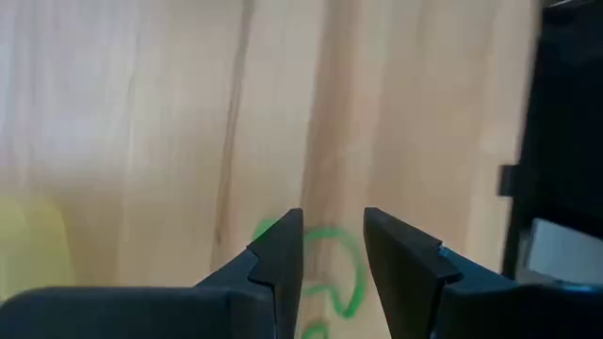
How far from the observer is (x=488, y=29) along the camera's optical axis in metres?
0.226

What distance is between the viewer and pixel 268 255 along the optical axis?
0.228 ft

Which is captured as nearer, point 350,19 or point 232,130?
point 232,130

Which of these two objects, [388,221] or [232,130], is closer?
[388,221]

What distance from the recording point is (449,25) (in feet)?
0.698

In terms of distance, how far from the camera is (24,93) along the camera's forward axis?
0.424 feet

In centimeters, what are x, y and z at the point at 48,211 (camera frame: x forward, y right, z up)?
(13.6, -11.5, -1.7)

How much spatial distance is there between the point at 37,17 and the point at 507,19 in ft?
0.966

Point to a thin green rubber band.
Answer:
(341,273)

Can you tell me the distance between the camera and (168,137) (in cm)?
15.2

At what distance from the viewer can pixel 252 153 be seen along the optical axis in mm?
168

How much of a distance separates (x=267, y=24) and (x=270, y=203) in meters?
0.099

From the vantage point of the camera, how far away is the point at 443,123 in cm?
21.7

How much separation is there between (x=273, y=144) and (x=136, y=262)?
0.302 feet

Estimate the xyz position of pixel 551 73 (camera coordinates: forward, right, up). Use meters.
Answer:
(0.245, 0.200, 0.080)

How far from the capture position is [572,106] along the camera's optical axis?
0.248 meters

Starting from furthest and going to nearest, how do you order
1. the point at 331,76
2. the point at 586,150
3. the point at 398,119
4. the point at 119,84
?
the point at 586,150 → the point at 398,119 → the point at 331,76 → the point at 119,84

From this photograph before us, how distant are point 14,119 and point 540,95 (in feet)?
1.135
